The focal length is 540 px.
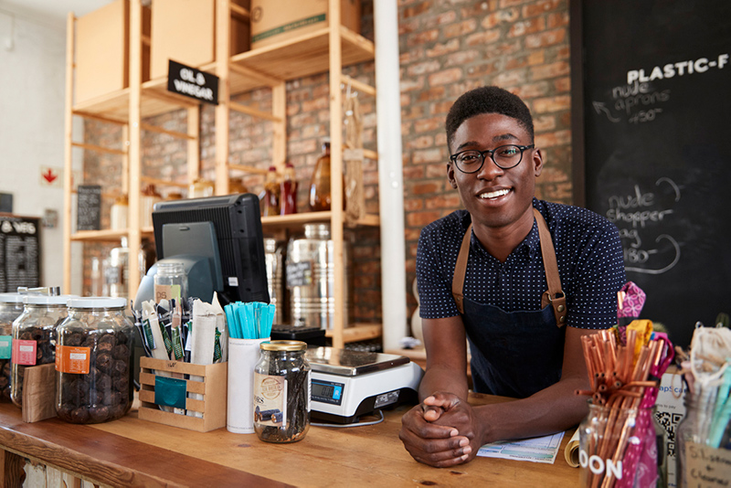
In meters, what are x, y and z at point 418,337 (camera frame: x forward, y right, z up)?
(2.61, 0.26, -0.45)

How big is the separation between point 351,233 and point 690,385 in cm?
248

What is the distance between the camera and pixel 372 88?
291cm

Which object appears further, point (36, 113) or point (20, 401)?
point (36, 113)

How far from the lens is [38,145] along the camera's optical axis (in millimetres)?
4516

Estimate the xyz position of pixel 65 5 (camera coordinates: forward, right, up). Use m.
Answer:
(4.12, -2.28, 1.81)

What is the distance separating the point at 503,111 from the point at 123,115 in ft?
11.3

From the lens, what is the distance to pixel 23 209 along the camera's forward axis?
4.39 m

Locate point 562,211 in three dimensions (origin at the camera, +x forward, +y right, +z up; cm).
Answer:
(148, 54, 9)

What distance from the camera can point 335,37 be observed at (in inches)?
102

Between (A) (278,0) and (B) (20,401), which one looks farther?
(A) (278,0)

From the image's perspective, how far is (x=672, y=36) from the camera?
212 cm

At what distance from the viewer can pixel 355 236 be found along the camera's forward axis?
10.1 ft

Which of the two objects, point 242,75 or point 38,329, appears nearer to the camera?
point 38,329

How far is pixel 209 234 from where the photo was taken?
1505 mm

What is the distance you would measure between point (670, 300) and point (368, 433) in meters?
1.56

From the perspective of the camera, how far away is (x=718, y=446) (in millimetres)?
616

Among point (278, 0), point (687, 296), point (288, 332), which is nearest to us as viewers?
point (288, 332)

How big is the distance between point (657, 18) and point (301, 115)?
196cm

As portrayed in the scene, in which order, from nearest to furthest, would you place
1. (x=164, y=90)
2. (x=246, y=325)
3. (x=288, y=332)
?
(x=246, y=325)
(x=288, y=332)
(x=164, y=90)

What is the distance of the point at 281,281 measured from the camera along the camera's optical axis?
2.93 m

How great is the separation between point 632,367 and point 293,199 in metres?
2.38

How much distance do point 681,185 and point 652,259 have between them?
303mm
